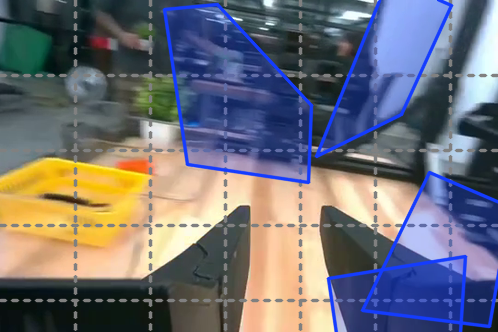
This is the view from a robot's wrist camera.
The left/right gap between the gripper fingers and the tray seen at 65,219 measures 9.0 inches to the left.
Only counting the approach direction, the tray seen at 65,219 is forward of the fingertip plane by 7.6 inches.
